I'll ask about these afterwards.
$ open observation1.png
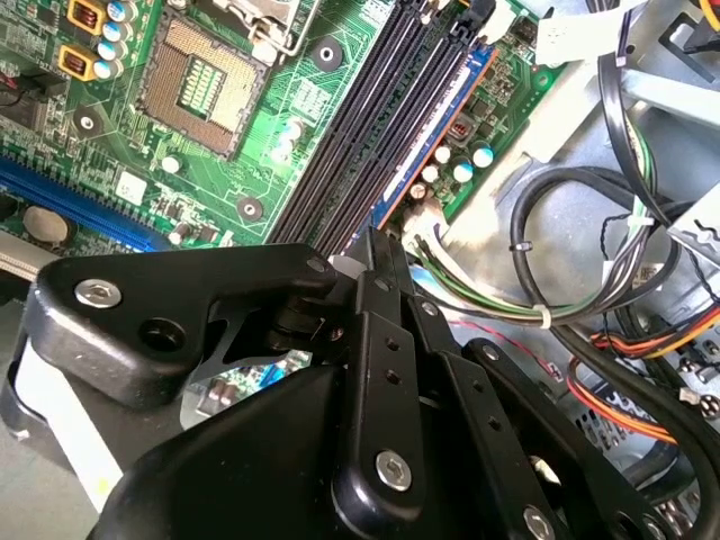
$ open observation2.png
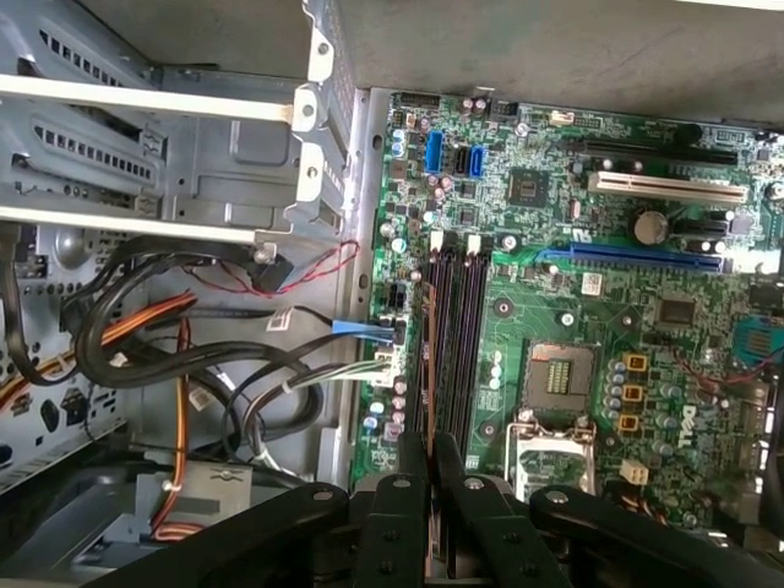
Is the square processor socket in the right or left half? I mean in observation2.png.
right
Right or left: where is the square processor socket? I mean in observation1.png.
left
